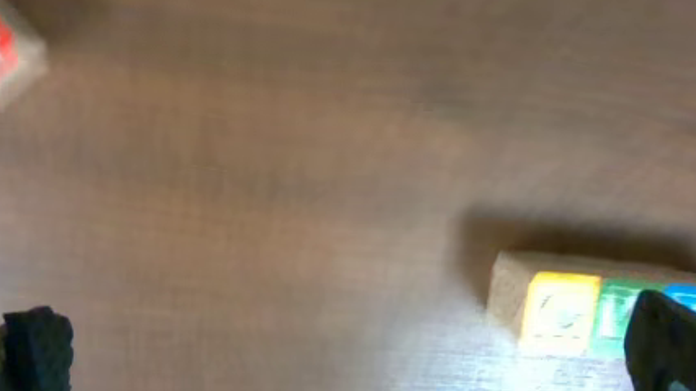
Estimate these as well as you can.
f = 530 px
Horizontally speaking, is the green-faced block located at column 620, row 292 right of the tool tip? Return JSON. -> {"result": true}
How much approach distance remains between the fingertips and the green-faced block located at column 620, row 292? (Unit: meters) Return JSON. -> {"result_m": 0.095}
